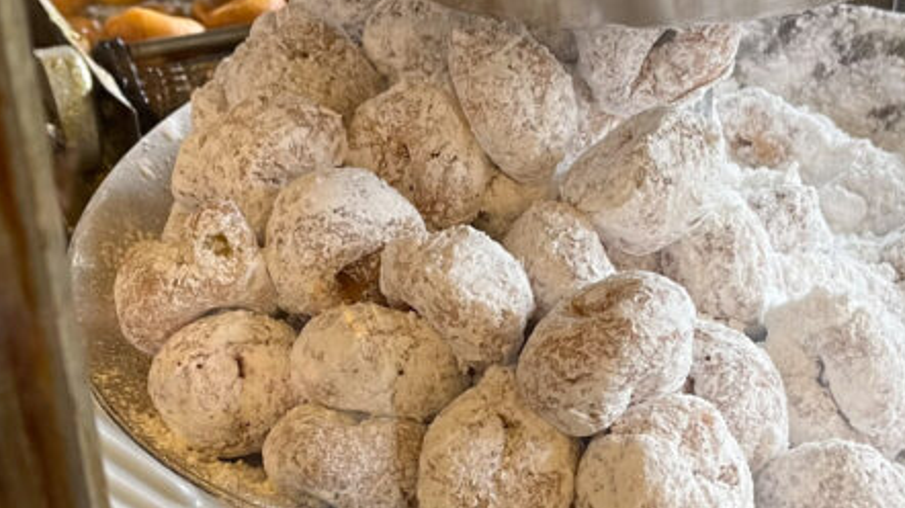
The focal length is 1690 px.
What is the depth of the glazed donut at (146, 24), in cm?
122.8
